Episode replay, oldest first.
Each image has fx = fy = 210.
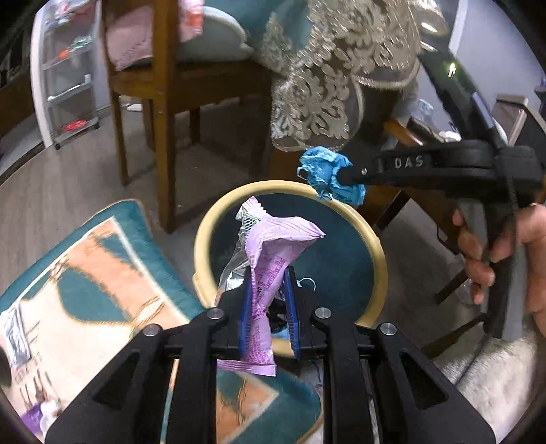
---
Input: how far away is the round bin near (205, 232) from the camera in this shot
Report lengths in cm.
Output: 24.8 centimetres.
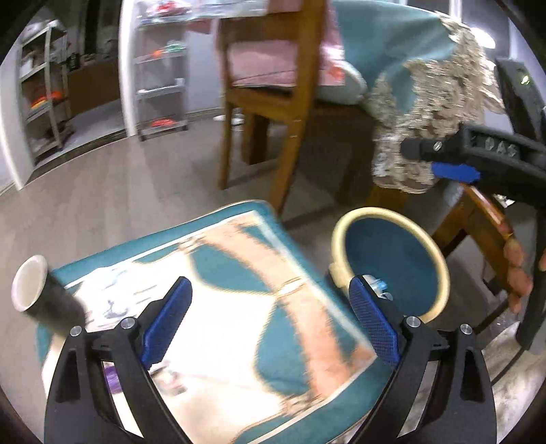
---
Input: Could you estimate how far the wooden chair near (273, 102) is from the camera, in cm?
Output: 45.4 centimetres.
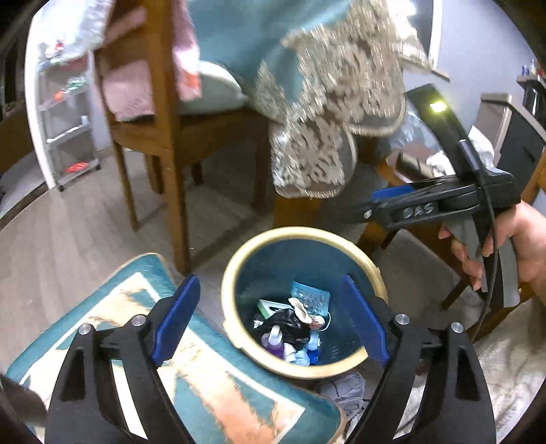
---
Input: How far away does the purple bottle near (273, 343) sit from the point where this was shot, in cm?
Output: 33.7 centimetres.
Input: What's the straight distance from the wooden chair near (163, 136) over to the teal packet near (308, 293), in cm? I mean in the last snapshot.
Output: 44.3 centimetres.
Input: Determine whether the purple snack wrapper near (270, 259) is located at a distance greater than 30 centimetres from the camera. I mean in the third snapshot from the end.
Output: No.
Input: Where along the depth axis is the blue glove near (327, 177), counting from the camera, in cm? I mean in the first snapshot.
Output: 19.6 centimetres.
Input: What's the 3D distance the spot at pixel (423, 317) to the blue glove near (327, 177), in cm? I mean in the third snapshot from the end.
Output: 66.3 centimetres.
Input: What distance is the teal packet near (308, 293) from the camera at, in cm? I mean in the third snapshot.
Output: 45.4 centimetres.
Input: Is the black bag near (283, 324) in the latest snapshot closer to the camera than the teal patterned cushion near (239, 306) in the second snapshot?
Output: No.
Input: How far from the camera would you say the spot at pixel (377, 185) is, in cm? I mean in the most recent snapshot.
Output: 116.2 centimetres.
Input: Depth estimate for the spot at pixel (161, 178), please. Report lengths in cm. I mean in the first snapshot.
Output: 42.7 centimetres.
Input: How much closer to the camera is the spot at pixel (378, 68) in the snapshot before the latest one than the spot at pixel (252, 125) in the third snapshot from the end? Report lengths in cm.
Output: 71.5 centimetres.
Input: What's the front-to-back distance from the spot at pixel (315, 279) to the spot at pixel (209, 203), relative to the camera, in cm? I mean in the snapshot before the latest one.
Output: 45.5 centimetres.
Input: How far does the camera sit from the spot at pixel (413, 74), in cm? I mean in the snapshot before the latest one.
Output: 27.0 centimetres.
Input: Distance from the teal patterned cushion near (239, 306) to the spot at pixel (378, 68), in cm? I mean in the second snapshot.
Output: 58.0 centimetres.
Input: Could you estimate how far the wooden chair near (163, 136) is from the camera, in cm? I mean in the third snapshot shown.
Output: 32.4 centimetres.
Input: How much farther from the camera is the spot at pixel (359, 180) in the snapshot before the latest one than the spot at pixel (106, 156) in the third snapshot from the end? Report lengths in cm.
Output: 31.7 centimetres.
